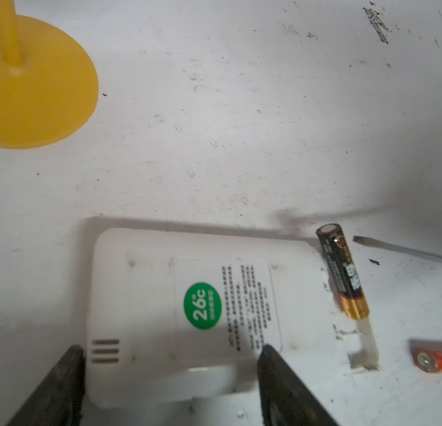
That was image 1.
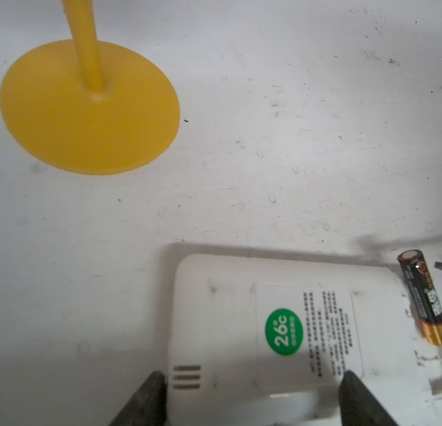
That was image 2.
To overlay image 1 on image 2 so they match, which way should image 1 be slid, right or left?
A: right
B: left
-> A
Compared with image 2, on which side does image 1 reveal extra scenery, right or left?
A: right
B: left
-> A
